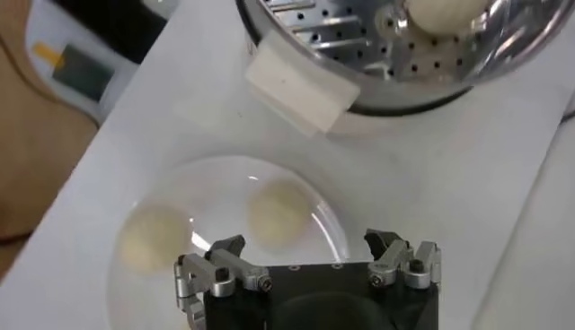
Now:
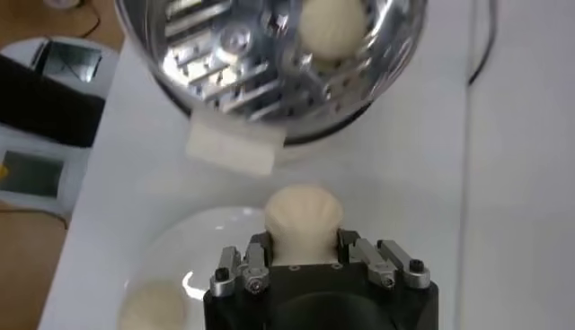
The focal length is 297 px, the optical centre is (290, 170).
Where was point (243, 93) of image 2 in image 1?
[321, 39]
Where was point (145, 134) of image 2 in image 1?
[201, 59]
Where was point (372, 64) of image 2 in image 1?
[476, 51]
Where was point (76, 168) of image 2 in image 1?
[123, 79]
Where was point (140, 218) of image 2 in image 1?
[171, 141]
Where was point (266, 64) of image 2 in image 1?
[355, 16]
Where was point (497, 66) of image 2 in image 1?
out of view
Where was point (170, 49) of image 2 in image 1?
out of view
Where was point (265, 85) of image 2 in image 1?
[347, 39]
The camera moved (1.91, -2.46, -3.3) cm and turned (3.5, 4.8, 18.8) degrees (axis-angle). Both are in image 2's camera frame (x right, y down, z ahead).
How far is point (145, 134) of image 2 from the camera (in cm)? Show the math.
Match in image 1: (201, 59)
Lens distortion: small
Without the rotation = (201, 59) rotated by (-3.5, -4.8, -18.8) degrees = (146, 114)
Shift in y = 114 − 134 = -20 px
Pixels from centre = 114 − 170 = -56 px
Depth = (focal length × move down − pixels from centre × move ahead) ÷ shift = (297 × (-2.46) − (-56) × (-3.3)) ÷ (-20) = (-730.62 − 184.8) ÷ (-20) = -915.42 ÷ (-20) = 45.8 cm
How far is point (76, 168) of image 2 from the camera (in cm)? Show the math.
Match in image 1: (123, 79)
Lens distortion: small
Without the rotation = (123, 79) rotated by (-3.5, -4.8, -18.8) degrees = (72, 159)
Shift in y = 159 − 168 = -9 px, too small to triangulate
Depth by eye ≈ 89.7 cm
